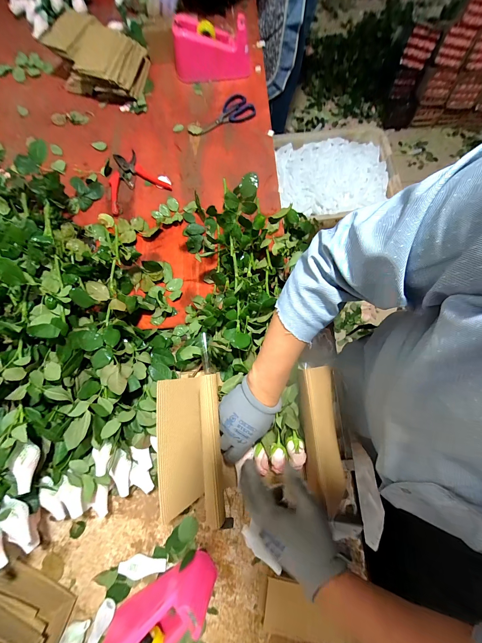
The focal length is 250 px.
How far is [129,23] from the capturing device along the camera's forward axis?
2.457ft

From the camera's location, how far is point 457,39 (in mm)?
1499

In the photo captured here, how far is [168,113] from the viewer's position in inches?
28.31

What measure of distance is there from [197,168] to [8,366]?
62.0 cm

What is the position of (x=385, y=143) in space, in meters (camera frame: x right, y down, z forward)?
(0.788, -0.969, 1.370)

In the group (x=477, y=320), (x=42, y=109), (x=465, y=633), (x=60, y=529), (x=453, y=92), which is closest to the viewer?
(x=477, y=320)

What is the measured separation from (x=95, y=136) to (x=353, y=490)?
1.068 metres

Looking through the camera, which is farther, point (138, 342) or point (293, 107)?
point (293, 107)

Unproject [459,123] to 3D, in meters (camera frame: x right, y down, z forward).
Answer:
(1.560, -1.413, 1.801)

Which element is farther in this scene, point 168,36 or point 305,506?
point 168,36

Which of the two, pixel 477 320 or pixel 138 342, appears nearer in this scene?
pixel 477 320

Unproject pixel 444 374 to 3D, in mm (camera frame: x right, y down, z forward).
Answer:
(169, 44, 209)

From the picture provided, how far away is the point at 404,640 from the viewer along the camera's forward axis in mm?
252

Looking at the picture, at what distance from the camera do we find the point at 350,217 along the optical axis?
29.4cm

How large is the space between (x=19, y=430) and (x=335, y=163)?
1.579 m

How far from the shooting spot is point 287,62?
41.81 inches

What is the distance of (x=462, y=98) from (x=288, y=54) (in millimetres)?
1497

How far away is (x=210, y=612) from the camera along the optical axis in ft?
1.553

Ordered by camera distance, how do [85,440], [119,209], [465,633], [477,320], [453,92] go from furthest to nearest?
[453,92], [119,209], [85,440], [465,633], [477,320]

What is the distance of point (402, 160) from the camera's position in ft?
5.828

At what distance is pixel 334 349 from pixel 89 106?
947mm

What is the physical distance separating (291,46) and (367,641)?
1.612 meters

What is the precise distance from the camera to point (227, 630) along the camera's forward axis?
1.542 feet
